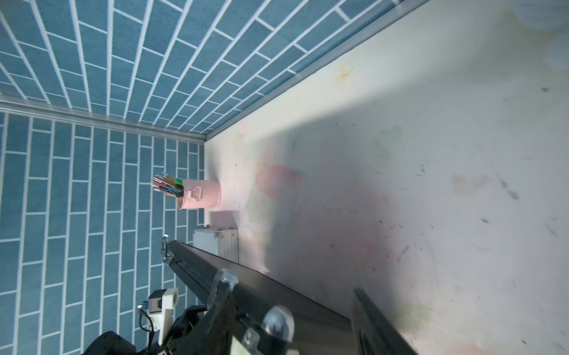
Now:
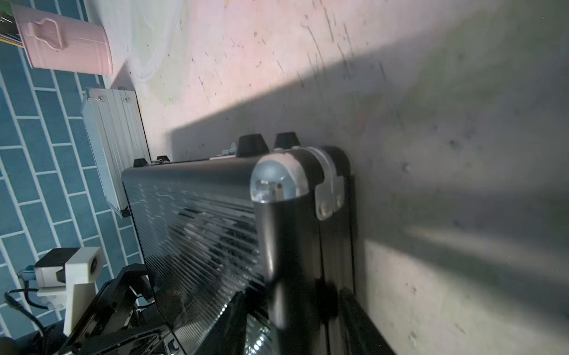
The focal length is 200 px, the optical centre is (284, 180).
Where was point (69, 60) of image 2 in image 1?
[199, 204]
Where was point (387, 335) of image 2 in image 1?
out of view
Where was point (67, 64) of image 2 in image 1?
[199, 207]
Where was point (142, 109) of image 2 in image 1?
[240, 240]
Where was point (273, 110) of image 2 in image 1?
[341, 295]
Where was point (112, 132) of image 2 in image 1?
[223, 256]
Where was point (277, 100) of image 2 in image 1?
[343, 292]
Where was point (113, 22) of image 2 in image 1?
[229, 186]
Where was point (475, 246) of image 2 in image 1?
out of view
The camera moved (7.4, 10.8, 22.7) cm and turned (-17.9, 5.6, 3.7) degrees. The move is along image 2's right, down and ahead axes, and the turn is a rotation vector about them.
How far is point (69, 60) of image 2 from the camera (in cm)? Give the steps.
In image 1: (199, 204)
Lens distortion: small, but non-square pixels can throw off triangulation
Estimated depth ≈ 36.9 cm
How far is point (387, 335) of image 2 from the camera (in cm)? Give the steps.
In image 1: out of view, so can't triangulate
Estimated depth ≈ 12.0 cm
